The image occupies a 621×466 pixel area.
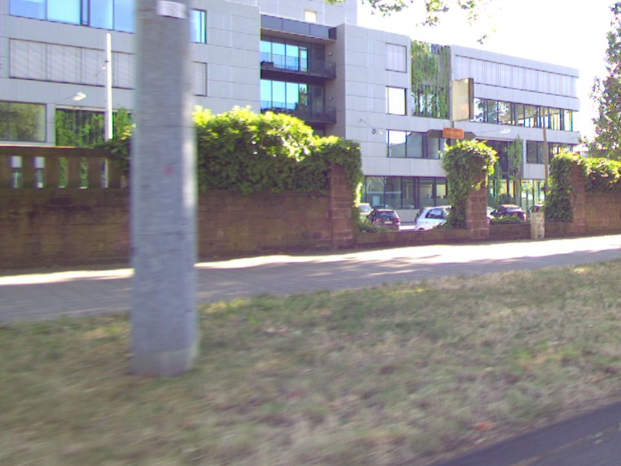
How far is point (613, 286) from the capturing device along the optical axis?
950cm

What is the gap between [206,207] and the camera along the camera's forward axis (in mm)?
15646

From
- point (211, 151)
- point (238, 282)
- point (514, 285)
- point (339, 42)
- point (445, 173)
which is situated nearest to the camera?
point (514, 285)

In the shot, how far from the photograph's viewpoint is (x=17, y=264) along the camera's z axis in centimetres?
1387

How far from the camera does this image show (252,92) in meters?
53.5

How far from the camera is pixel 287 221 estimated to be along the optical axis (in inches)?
654

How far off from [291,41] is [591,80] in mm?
25661

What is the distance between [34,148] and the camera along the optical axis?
1408cm

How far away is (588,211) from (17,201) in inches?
672

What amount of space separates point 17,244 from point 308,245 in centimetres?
607

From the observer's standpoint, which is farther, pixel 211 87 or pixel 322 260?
pixel 211 87

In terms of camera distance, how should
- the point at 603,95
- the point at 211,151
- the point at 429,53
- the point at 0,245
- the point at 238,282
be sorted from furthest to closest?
1. the point at 429,53
2. the point at 603,95
3. the point at 211,151
4. the point at 0,245
5. the point at 238,282

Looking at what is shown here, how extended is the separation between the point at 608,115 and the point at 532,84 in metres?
24.8

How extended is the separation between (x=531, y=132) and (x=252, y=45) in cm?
3197

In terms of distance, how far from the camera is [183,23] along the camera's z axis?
19.2ft

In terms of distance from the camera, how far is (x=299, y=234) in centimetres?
1680

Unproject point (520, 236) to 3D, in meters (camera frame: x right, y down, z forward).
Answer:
(6.46, 0.15, 20.42)

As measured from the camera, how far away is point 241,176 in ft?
52.6

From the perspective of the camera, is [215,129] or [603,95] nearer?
[215,129]

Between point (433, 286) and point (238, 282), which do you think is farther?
point (238, 282)

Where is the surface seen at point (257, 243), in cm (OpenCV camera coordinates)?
(-115, 22, 1628)

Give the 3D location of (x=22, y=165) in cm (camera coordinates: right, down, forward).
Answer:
(-532, -126, 1405)

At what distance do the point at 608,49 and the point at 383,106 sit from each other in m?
20.6
